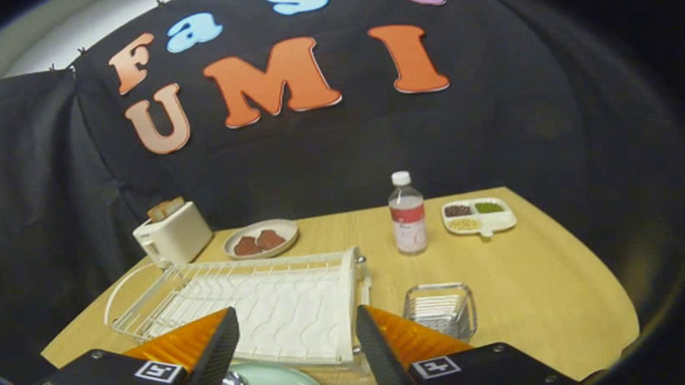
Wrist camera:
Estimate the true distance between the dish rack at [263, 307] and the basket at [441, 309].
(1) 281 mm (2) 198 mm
(1) 281 mm
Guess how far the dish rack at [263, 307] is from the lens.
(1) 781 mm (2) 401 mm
(2) 401 mm
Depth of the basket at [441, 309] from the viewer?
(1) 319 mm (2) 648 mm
(1) 319 mm
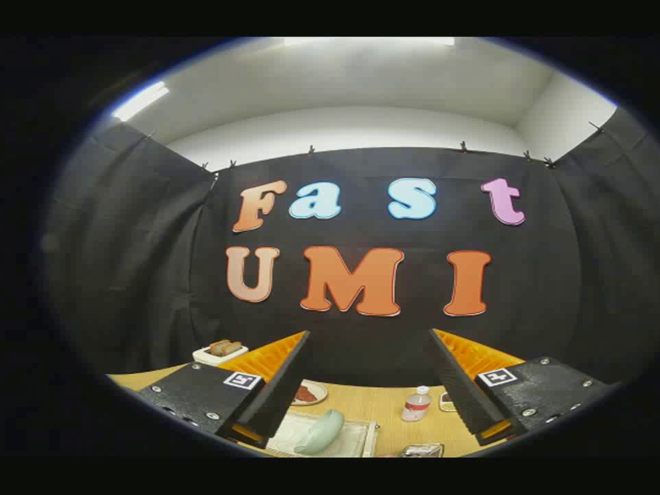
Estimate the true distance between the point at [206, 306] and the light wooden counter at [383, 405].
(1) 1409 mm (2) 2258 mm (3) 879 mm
(3) 879 mm
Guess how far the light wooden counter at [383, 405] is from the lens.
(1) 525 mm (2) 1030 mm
(1) 525 mm
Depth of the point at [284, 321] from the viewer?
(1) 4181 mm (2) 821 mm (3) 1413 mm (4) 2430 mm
(2) 821 mm
